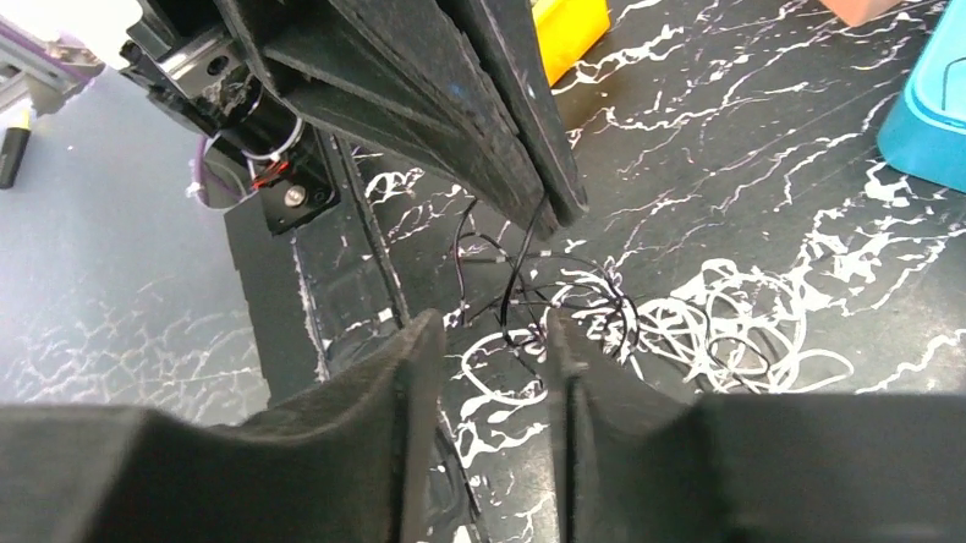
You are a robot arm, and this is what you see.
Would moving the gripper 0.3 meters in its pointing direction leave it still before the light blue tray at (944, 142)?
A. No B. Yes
A
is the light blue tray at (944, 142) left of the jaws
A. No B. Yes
A
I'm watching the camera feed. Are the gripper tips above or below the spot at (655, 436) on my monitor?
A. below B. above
B
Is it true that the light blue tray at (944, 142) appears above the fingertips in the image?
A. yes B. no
A
